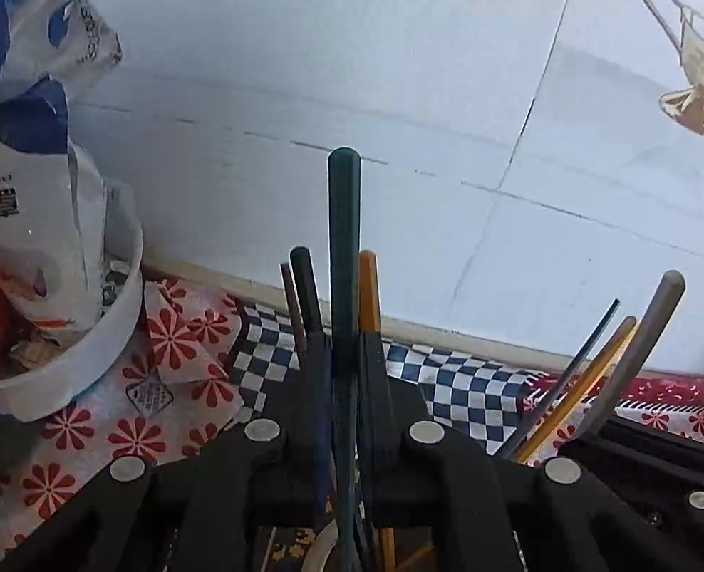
Distance of the spot at column 639, row 390 from the lens? -> 32.6 cm
Depth comparison between the spot at column 633, row 152 and the spot at column 308, row 206: which is farther? -> The spot at column 308, row 206
Quick one: how much further out is the spot at column 192, row 234 than the spot at column 328, row 540? -> 13.8 cm
